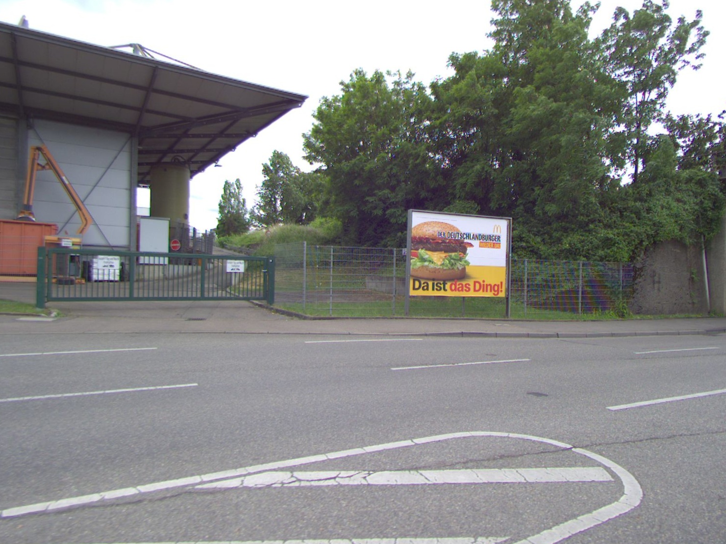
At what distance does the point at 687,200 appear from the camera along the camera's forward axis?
1984 centimetres

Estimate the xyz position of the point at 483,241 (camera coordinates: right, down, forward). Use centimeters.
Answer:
(407, -98, 1615)

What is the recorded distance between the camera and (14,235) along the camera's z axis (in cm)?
2198

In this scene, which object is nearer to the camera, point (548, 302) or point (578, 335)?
point (578, 335)

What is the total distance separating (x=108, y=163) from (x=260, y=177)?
1727 inches

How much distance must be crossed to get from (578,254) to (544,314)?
11.5ft

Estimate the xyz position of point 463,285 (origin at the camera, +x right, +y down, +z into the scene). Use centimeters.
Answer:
(332, 44, 1589)

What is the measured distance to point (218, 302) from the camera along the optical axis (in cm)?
1702

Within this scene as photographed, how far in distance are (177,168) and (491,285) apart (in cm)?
2431

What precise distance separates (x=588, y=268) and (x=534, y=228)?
3.59 meters

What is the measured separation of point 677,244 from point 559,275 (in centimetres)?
539

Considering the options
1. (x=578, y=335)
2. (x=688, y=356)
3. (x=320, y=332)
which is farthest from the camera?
(x=578, y=335)

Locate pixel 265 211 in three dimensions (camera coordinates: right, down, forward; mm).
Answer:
(-13585, -8063, 67835)

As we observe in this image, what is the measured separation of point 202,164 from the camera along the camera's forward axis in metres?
40.6

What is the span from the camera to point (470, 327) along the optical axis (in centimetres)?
1291

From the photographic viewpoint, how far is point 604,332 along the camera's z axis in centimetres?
1415

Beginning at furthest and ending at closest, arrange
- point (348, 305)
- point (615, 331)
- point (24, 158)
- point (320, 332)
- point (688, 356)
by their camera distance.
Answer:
point (24, 158) > point (348, 305) > point (615, 331) > point (320, 332) > point (688, 356)

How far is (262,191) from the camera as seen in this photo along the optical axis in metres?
69.4

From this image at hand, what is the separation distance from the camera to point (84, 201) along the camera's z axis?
26.2m

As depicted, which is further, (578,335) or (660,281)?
(660,281)

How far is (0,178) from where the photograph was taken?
2439 centimetres

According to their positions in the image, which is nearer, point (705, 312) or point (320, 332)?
point (320, 332)

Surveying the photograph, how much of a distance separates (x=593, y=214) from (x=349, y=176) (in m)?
14.8
